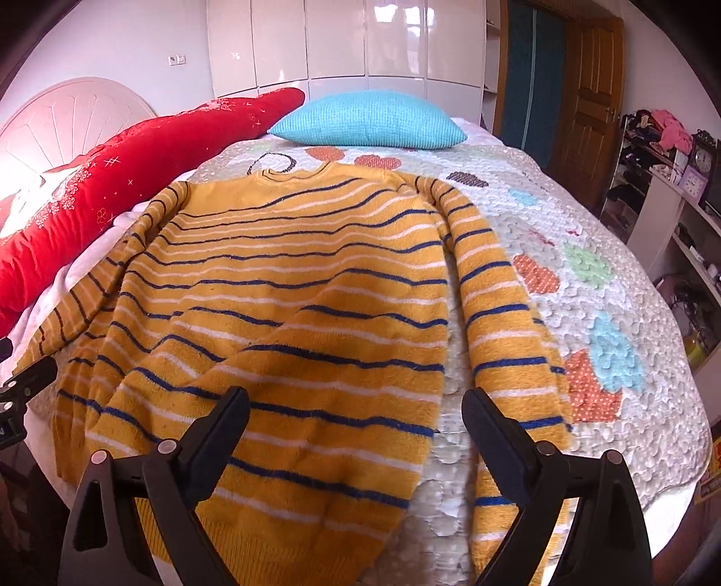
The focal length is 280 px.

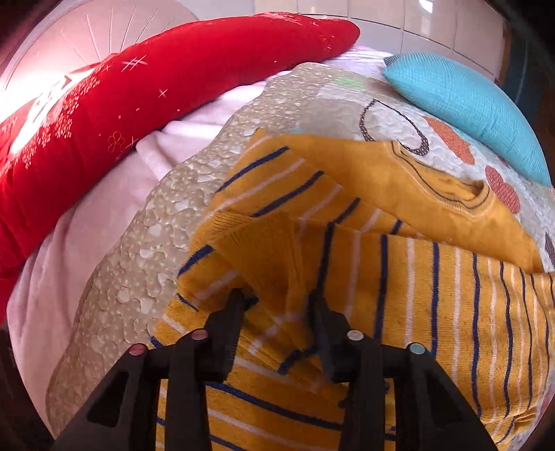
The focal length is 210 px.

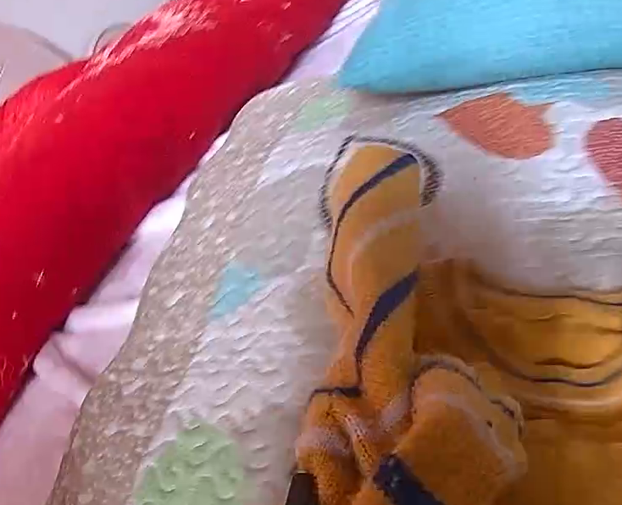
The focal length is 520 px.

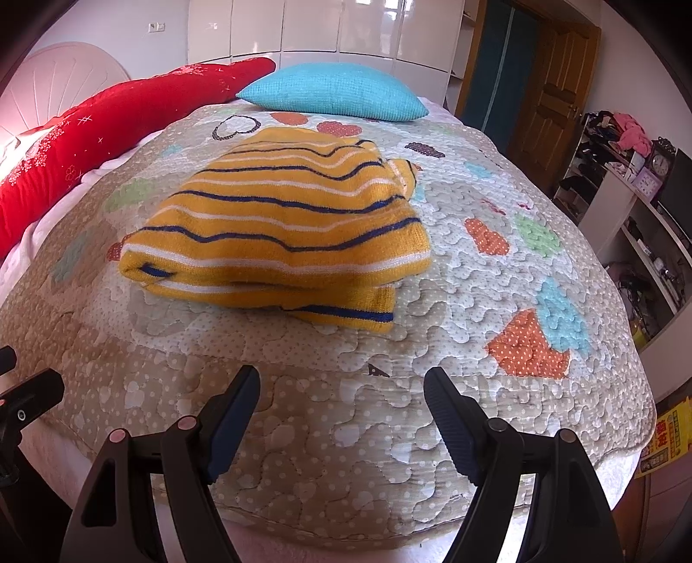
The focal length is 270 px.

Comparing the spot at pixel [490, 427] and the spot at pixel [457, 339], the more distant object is the spot at pixel [457, 339].
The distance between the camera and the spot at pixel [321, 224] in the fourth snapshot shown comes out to 6.7 inches.
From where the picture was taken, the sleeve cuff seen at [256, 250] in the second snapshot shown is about 4.5 inches away.
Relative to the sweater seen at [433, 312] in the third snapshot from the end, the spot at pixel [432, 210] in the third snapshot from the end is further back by 1.9 inches.
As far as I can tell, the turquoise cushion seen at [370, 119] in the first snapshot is 19.2 inches from the camera.
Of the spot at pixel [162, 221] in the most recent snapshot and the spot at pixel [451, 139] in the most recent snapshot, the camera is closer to the spot at pixel [162, 221] in the most recent snapshot.
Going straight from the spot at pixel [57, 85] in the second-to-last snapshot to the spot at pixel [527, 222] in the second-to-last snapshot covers 34.4 inches.
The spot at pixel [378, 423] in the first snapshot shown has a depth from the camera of 5.4 inches.
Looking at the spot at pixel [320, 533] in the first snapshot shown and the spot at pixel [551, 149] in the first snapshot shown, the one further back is the spot at pixel [551, 149] in the first snapshot shown.
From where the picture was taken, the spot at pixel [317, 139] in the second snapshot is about 8.1 inches away.
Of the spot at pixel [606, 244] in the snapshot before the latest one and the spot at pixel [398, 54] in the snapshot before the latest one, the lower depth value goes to the spot at pixel [606, 244] in the snapshot before the latest one.
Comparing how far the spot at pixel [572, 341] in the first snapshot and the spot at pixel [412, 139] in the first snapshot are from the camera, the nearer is the spot at pixel [572, 341] in the first snapshot.
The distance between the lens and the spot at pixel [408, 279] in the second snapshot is 4.7 inches.
